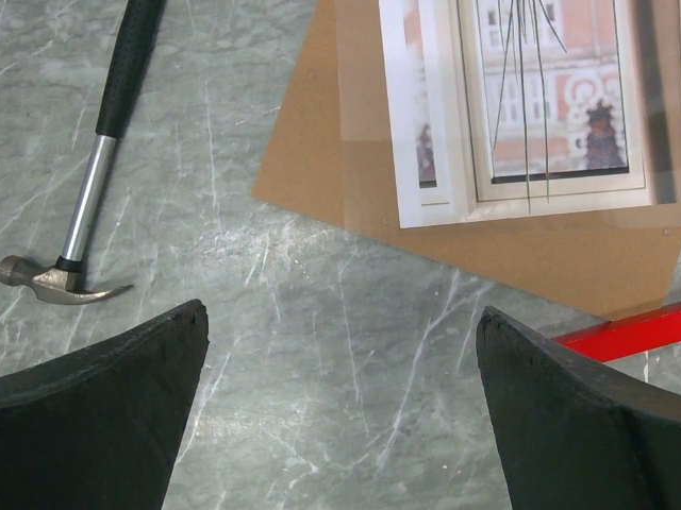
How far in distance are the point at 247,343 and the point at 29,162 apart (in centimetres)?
19.8

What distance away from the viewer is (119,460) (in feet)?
0.315

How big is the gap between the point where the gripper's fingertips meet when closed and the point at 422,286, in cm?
18.5

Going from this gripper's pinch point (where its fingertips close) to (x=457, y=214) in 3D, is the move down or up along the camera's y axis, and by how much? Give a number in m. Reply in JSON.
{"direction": "up", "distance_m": 0.047}

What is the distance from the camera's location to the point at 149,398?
4.28 inches

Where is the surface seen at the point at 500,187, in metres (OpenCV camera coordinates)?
(0.113, -0.048, 0.319)

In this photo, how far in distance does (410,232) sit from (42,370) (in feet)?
0.842

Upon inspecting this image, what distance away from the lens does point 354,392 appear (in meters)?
0.326

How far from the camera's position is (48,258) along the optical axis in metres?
0.327

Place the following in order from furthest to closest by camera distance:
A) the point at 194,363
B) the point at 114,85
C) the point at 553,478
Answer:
the point at 114,85 > the point at 194,363 > the point at 553,478

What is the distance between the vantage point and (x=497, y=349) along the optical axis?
0.125 m

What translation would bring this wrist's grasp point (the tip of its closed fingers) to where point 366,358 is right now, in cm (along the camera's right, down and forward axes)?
(1.8, 5.5, 17.6)

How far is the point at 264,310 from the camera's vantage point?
326mm

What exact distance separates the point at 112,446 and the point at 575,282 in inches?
12.30

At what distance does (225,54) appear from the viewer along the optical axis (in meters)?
0.325

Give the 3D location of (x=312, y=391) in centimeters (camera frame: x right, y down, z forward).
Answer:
(-2.0, 9.7, 32.6)

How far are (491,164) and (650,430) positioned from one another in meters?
0.283

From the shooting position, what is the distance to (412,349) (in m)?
0.325

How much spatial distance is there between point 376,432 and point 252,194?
0.190 metres

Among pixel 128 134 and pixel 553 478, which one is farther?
pixel 128 134

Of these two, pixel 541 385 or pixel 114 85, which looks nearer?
pixel 541 385

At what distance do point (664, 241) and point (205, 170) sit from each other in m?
0.332

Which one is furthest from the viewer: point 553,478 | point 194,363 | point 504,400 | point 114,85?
point 114,85

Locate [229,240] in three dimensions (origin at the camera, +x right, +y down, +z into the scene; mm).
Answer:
(-77, -10, 326)

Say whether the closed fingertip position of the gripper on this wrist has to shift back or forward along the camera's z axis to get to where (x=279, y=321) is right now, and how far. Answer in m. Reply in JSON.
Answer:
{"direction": "forward", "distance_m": 0.177}

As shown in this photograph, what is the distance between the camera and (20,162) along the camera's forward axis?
0.328m
